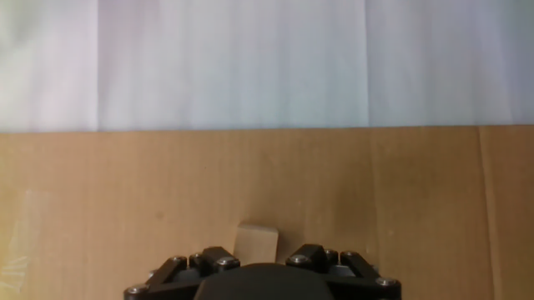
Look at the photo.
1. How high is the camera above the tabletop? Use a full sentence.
The camera is 29.3 cm above the tabletop.
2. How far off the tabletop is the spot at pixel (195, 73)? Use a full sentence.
Measured up from the tabletop, the spot at pixel (195, 73) is at 0.0 cm.
